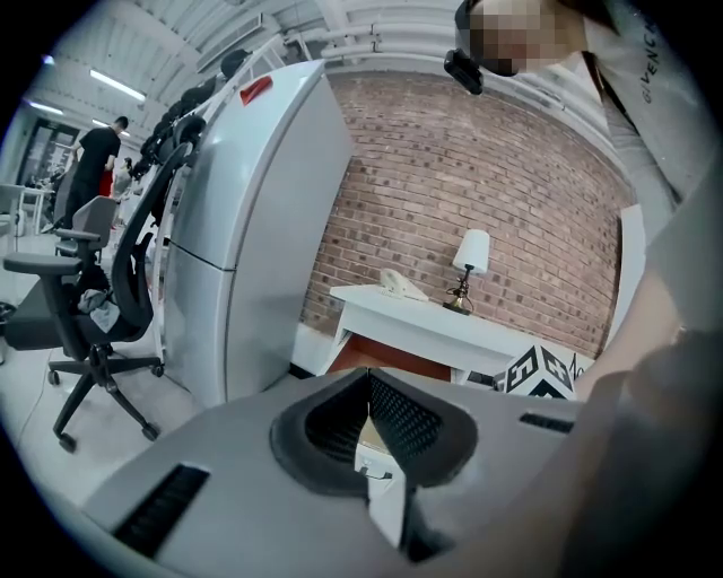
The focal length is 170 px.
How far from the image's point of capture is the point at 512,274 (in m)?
0.757

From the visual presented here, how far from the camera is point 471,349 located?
1.035 ft

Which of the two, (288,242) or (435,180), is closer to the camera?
(288,242)

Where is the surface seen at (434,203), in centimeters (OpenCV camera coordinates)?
(37.7, -45.5, 83.7)

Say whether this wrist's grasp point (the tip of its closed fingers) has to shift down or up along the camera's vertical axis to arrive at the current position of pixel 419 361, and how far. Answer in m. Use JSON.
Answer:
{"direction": "down", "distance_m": 0.160}

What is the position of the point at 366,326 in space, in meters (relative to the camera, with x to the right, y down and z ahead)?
(0.004, 0.091, 0.382)

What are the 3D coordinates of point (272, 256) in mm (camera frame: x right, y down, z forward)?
(-349, -115, 594)

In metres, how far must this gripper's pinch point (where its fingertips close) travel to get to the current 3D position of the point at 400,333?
0.265

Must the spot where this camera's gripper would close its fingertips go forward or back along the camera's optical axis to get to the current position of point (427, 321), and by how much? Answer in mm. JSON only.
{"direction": "forward", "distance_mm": 189}

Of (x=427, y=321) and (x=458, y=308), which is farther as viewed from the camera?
(x=458, y=308)

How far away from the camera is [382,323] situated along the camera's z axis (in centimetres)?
37.1

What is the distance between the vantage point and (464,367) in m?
0.332

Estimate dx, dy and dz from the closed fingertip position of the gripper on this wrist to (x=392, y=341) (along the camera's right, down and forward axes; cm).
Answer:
(5.4, 6.9, 25.9)

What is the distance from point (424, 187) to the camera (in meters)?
0.844

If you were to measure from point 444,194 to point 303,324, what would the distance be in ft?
3.699

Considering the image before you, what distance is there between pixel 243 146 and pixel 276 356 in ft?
3.068

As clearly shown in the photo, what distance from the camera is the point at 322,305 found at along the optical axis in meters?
0.991

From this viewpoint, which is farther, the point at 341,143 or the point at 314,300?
the point at 314,300

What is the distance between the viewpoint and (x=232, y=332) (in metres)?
0.492

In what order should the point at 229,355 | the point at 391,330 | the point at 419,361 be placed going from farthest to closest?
the point at 229,355
the point at 419,361
the point at 391,330

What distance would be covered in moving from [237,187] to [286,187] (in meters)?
0.180

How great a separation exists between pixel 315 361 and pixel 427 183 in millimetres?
1255

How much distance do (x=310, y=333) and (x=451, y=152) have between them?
1.396m

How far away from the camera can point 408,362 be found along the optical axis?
468 mm

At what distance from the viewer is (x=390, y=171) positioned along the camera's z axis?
0.879m

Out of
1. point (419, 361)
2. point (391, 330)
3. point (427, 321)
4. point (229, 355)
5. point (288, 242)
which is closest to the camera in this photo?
point (427, 321)

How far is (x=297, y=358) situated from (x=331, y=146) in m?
1.219
